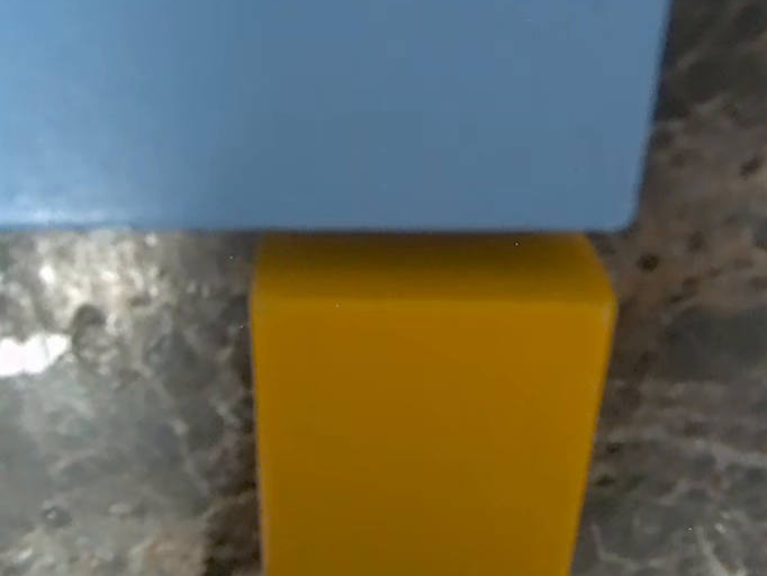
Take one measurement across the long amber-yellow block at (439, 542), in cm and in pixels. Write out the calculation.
Physical span ≈ 2.8 cm
Edges: (263, 542), (573, 542)
Span in the image = 573 - 263 = 310 px
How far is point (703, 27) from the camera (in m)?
0.066
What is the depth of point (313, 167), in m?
0.055
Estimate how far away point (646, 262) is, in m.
0.076
